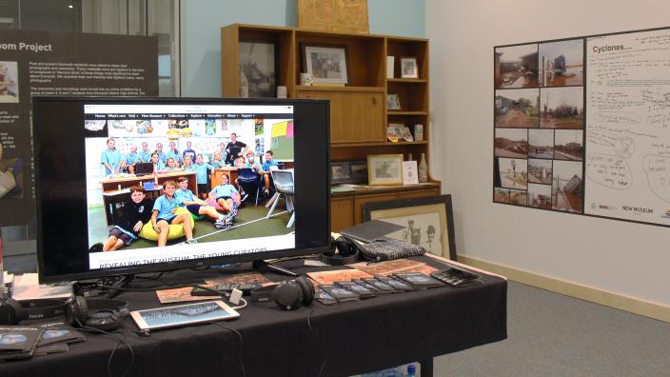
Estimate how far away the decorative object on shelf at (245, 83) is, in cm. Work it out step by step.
Edges: (242, 64), (242, 97)
Real size ≈ 23.9 cm
Apparent size = 97 - 64 = 33 px
Focal length ≈ 690 px
Depth = focal length · real size / apparent size = 690 · 23.9 / 33 = 499.7 cm
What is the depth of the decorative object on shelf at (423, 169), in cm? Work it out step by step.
Edges: (423, 152), (423, 182)
Real size ≈ 25.6 cm
Apparent size = 182 - 152 = 30 px
Depth = focal length · real size / apparent size = 690 · 25.6 / 30 = 588.8 cm
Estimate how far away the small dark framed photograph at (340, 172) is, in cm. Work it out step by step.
Edges: (341, 161), (341, 183)
Real size ≈ 18.0 cm
Apparent size = 183 - 161 = 22 px
Depth = focal length · real size / apparent size = 690 · 18.0 / 22 = 564.5 cm
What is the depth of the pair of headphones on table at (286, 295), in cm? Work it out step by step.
Edges: (252, 301), (312, 283)
Real size ≈ 18.0 cm
Apparent size = √((312 - 252)² + (301 - 283)²) = 63 px
Depth = focal length · real size / apparent size = 690 · 18.0 / 63 = 197.1 cm
